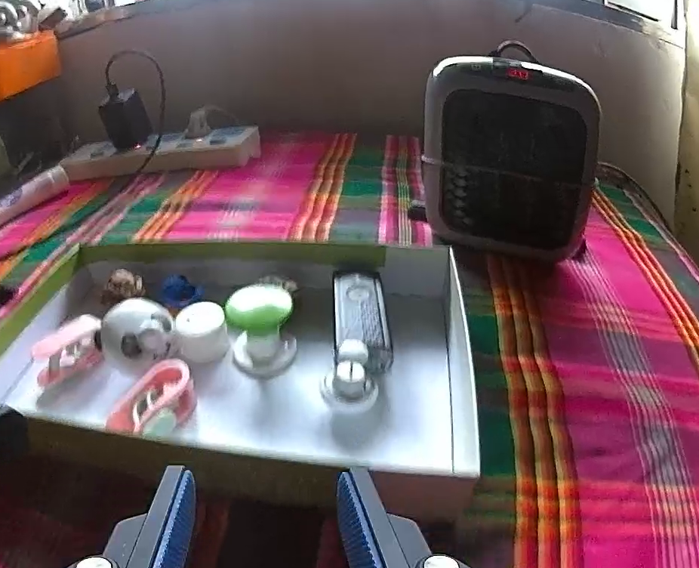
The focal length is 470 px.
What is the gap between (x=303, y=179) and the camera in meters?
0.442

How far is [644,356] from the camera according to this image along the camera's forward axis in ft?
0.789

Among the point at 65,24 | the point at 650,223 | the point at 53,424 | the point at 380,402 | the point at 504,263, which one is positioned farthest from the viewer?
the point at 65,24

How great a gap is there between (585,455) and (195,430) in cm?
18.0

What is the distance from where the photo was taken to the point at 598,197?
44.4cm

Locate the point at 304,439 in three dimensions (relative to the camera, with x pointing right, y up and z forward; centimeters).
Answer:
(-1.8, -6.6, 19.0)

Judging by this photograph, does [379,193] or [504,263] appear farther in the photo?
[379,193]

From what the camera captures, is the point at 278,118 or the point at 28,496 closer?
the point at 28,496

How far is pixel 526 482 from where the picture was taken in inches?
6.84

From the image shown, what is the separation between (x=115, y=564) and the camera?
0.210ft

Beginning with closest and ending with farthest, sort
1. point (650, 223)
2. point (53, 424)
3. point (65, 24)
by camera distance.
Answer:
point (53, 424), point (650, 223), point (65, 24)

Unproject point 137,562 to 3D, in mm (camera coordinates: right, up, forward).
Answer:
(-38, -51, 68)

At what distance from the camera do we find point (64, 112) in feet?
1.989

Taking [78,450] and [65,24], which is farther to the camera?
[65,24]

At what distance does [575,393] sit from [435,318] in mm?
88

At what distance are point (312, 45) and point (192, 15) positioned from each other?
0.573 feet

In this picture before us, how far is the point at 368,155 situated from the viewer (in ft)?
1.638

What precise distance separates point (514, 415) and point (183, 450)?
14.8 cm

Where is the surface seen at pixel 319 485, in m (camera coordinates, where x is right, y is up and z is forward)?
(-0.009, -0.068, 0.148)

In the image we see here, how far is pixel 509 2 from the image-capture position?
0.506 m

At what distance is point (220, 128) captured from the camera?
544 mm

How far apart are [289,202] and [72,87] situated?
483 millimetres

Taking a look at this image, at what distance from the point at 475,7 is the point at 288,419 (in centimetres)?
56.7
